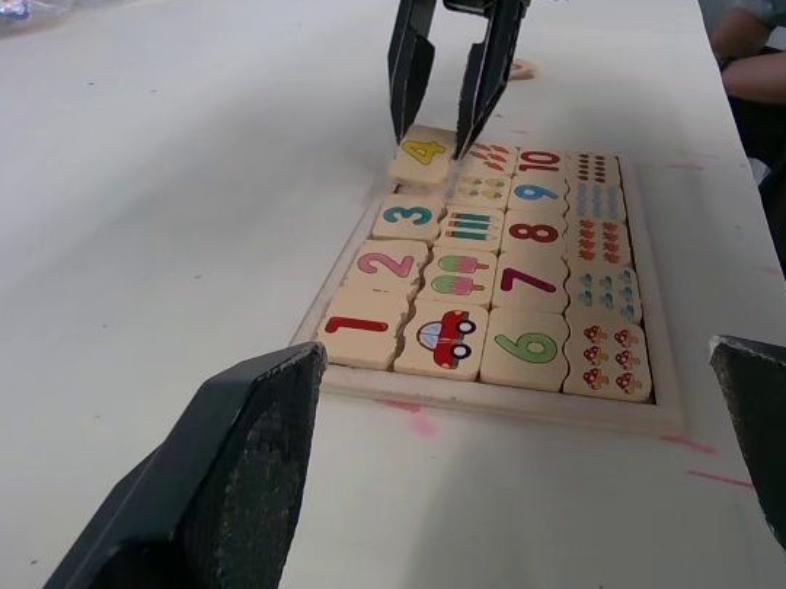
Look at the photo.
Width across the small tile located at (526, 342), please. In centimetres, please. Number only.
2.6
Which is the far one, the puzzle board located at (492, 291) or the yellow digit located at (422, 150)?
yellow digit
